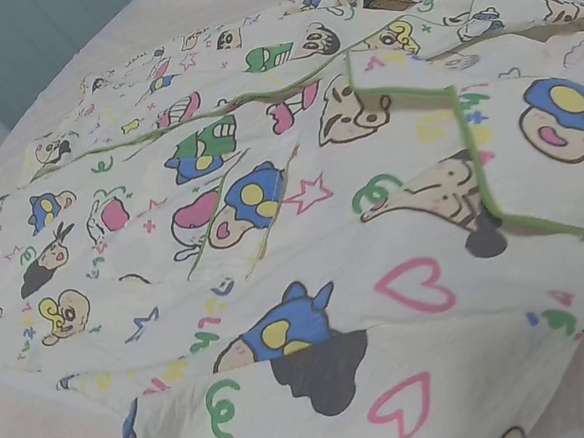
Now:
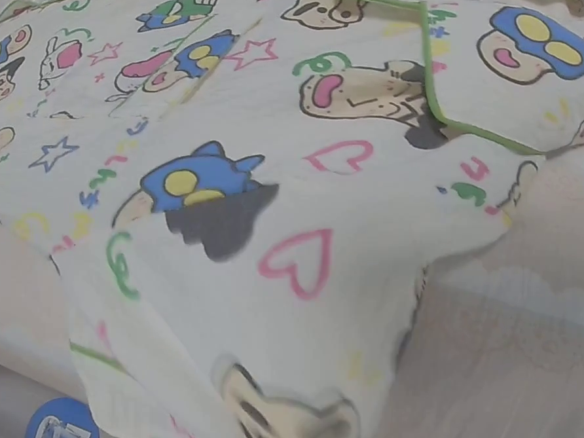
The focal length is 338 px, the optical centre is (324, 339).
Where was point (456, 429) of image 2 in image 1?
out of view
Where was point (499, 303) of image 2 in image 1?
out of view
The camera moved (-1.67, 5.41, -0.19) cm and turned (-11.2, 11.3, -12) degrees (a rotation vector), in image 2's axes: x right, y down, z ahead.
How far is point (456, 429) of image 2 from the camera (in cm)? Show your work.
In image 1: out of view, so can't triangulate
Depth by eye ≈ 11.9 cm
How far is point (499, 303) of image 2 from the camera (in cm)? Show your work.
In image 1: out of view, so can't triangulate
Depth by eye ≈ 11.8 cm
